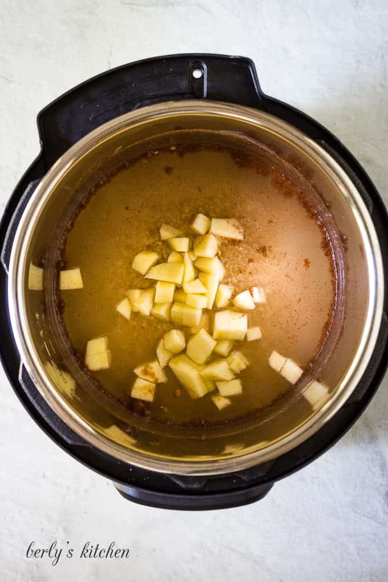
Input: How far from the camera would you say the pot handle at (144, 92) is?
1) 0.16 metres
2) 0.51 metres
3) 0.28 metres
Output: 2)
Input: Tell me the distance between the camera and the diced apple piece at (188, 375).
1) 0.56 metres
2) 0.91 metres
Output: 1)
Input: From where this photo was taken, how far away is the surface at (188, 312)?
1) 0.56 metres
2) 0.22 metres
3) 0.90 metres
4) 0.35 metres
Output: 1)
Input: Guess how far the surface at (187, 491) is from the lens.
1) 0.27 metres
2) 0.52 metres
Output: 2)
